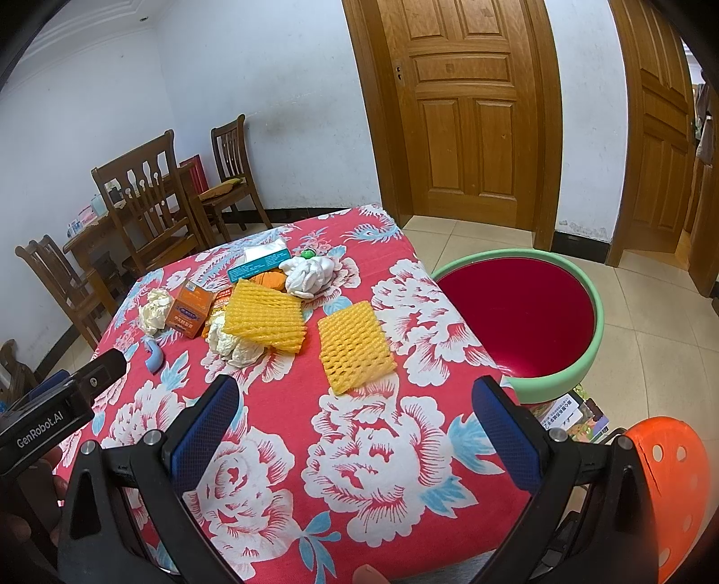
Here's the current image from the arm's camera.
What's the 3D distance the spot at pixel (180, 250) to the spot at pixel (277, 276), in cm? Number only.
110.2
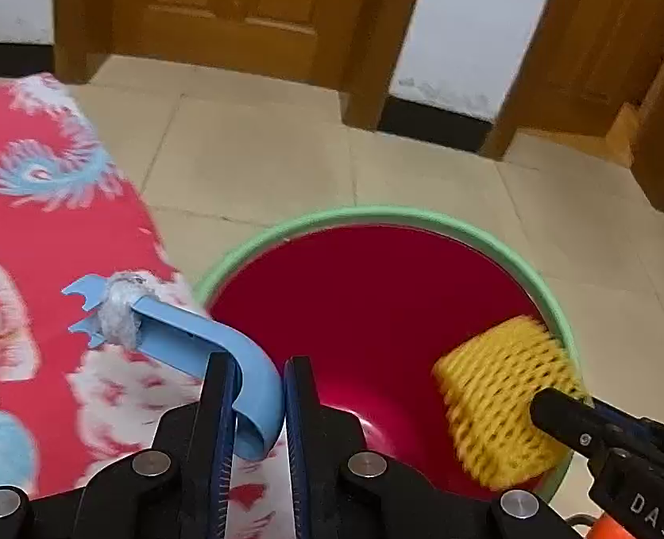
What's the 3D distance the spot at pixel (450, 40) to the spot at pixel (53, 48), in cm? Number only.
115.6
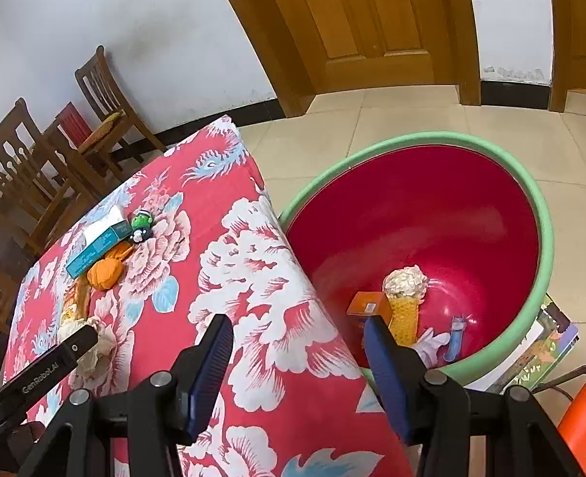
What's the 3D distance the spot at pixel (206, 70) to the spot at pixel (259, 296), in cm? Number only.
158.0
